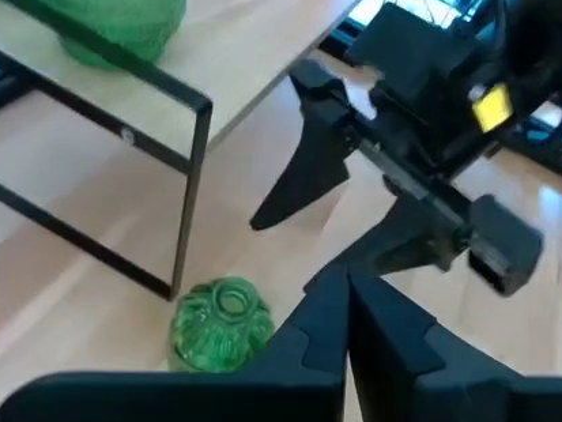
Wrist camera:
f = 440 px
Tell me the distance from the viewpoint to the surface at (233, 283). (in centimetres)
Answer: 26.0
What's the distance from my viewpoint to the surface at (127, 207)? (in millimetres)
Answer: 356
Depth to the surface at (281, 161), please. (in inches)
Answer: 17.1
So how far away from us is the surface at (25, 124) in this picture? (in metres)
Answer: 0.379
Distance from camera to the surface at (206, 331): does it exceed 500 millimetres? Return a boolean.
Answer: false
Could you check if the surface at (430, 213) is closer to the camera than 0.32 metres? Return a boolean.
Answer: true
